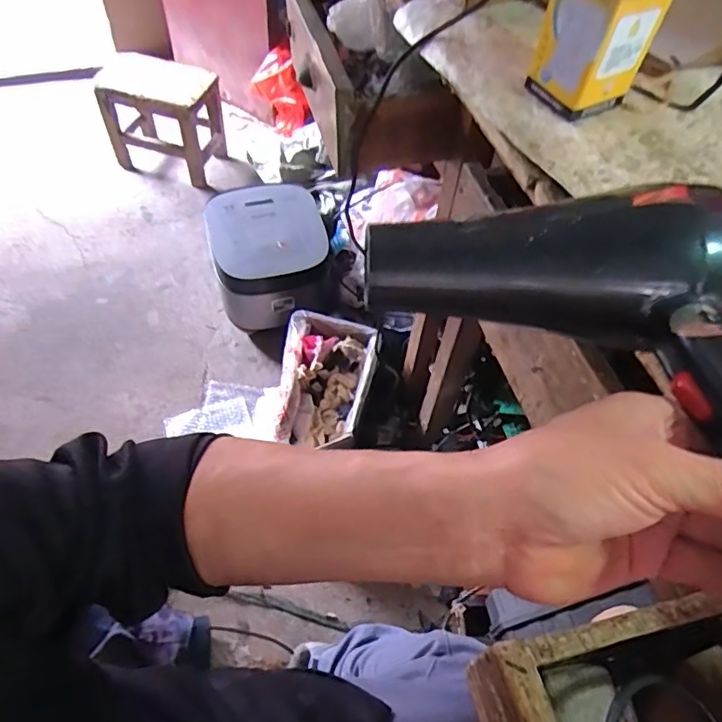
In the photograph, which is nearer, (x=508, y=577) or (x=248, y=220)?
(x=508, y=577)

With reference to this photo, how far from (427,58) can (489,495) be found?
20.41 inches

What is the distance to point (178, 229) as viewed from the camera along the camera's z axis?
1514 millimetres

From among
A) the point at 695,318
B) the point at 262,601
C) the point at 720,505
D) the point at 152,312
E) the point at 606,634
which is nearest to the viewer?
the point at 720,505

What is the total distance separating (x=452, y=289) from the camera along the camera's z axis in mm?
287

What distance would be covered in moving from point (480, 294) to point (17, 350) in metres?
1.267

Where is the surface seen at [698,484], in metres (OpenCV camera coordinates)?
(0.123, 0.045, 0.204)

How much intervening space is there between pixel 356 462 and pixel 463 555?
0.220 feet

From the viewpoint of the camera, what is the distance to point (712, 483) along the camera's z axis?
0.202 meters

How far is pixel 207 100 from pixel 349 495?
1.481m

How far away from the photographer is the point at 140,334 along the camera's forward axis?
51.73 inches

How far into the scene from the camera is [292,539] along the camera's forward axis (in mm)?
289

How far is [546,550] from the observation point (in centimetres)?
22.6

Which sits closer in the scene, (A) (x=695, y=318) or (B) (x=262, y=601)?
(A) (x=695, y=318)

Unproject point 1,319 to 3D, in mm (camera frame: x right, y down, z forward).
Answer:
(-822, -95, 1280)

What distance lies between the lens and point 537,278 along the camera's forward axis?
28.0cm

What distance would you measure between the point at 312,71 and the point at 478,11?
237 millimetres

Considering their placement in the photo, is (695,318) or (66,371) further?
(66,371)

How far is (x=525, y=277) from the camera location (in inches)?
11.05

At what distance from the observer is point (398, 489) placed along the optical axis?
9.87 inches

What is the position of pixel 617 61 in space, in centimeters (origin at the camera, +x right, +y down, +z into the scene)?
(21.7, -25.3, 47.3)

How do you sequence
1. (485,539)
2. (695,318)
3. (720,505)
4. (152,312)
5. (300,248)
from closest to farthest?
(720,505)
(485,539)
(695,318)
(300,248)
(152,312)

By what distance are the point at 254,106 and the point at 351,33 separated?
1.103 metres
